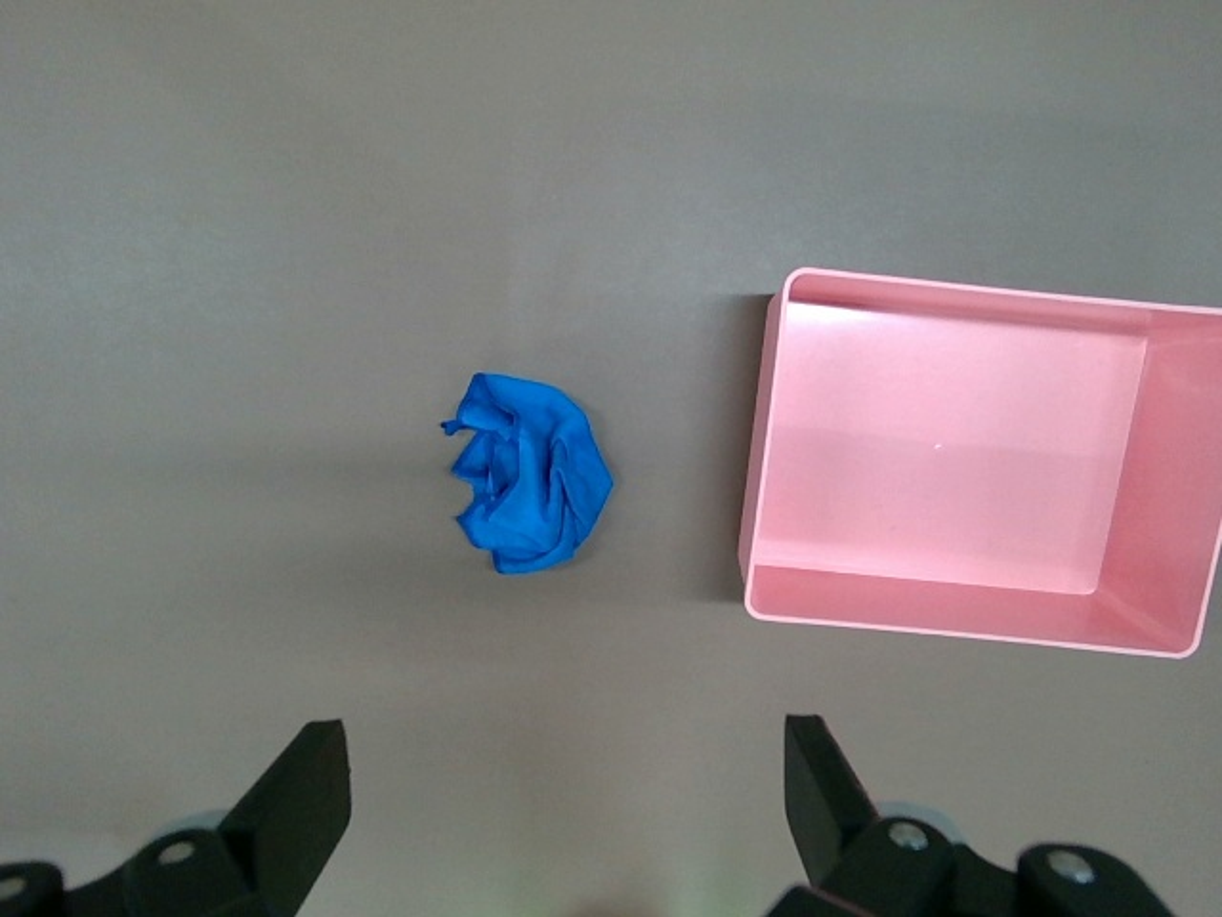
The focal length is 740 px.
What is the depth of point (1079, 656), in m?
0.624
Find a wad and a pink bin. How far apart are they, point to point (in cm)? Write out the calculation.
Wad: at (529, 472), depth ≈ 57.1 cm
Pink bin: at (955, 461), depth ≈ 59.7 cm
Gap in the image plane ≈ 34.2 cm
Depth gap = 59.7 - 57.1 = 2.6 cm
Straight-line distance = √(gap in the image plane² + depth gap²) = √(34.2² + 2.6²) = 34.3 cm
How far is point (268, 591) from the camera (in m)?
0.630
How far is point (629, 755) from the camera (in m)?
0.648
